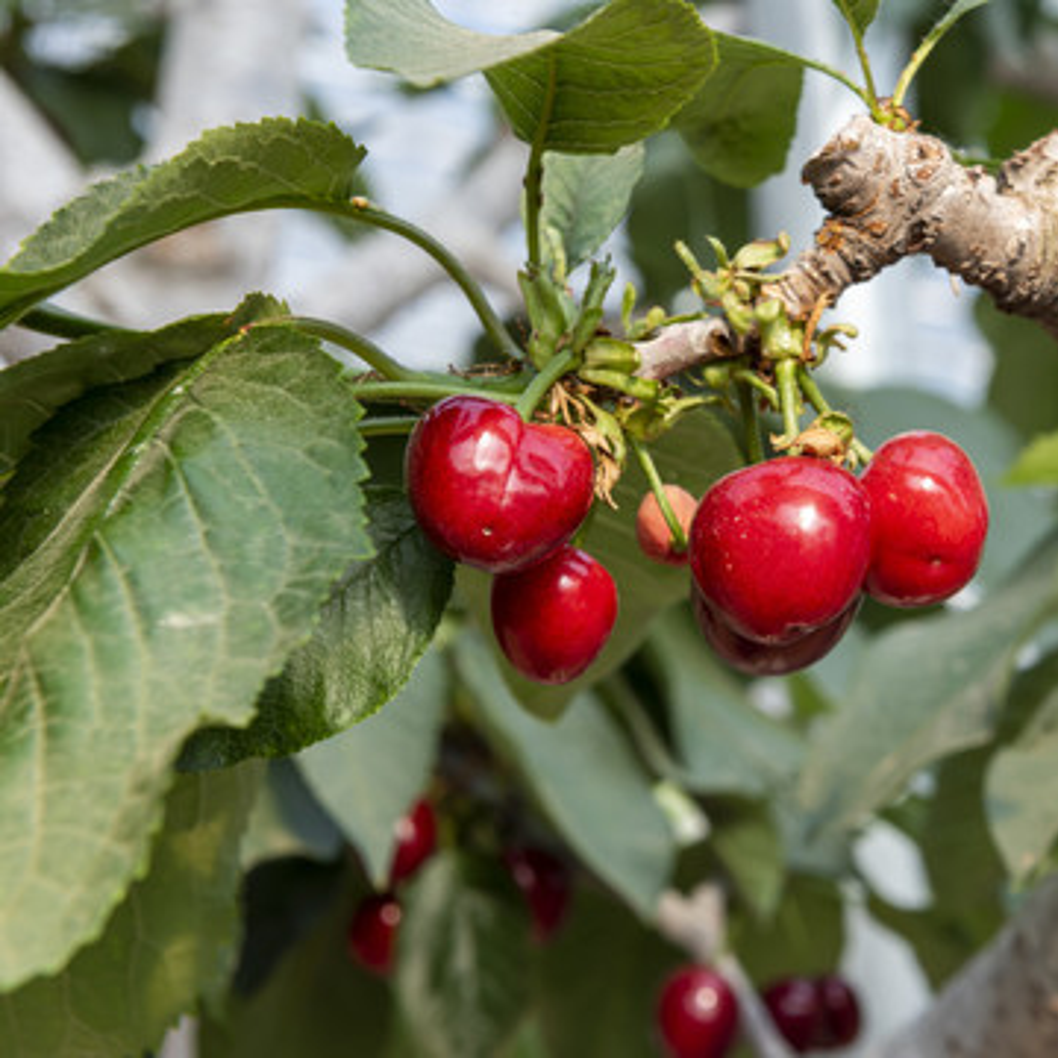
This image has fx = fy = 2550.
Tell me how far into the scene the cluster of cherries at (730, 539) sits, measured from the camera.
11.7 inches

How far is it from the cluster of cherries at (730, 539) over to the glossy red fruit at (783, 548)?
0.3 inches

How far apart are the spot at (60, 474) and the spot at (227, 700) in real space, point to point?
2.0 inches

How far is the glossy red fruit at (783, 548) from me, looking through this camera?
11.5 inches

